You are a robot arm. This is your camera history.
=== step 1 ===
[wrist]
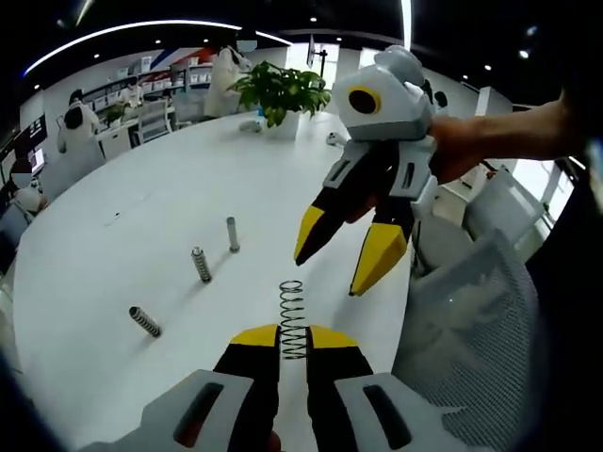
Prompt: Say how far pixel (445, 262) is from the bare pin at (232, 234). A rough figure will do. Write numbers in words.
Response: eight hundred eighty-eight millimetres

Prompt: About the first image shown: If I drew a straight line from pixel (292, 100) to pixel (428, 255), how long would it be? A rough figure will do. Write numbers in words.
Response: eight hundred thirty-seven millimetres

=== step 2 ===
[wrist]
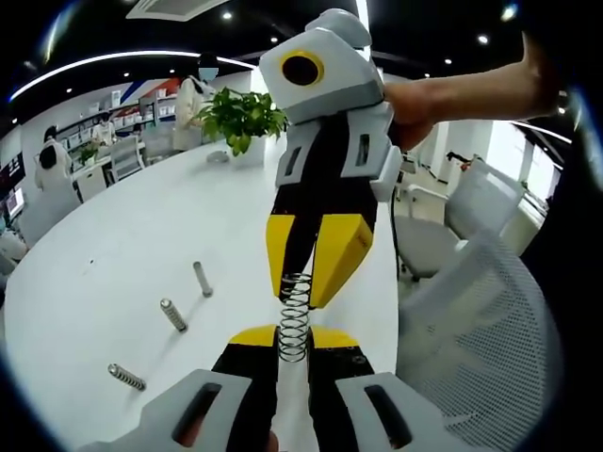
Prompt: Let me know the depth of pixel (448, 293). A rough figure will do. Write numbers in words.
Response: one hundred eighty-seven millimetres

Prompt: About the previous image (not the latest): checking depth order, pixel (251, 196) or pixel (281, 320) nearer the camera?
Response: pixel (281, 320)

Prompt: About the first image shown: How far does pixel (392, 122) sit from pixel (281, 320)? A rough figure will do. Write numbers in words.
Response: two hundred thirty-two millimetres

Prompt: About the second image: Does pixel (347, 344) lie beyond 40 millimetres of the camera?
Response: yes

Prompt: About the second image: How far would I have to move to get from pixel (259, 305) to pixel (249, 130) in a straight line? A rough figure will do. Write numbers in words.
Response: six hundred twenty-six millimetres

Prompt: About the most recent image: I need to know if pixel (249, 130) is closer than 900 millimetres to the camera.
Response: yes

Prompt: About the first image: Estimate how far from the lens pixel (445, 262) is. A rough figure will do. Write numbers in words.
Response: seven hundred five millimetres

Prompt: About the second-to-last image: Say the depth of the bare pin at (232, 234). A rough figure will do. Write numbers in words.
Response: two hundred seventy millimetres

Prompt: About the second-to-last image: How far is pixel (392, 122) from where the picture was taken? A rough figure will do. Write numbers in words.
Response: one hundred twenty-four millimetres

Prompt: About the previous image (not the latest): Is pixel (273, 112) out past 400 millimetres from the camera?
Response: yes

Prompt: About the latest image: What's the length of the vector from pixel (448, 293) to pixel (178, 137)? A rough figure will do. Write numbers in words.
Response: one thousand seven hundred sixty-eight millimetres

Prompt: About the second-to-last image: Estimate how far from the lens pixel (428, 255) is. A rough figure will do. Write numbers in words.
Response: seven hundred twenty-eight millimetres

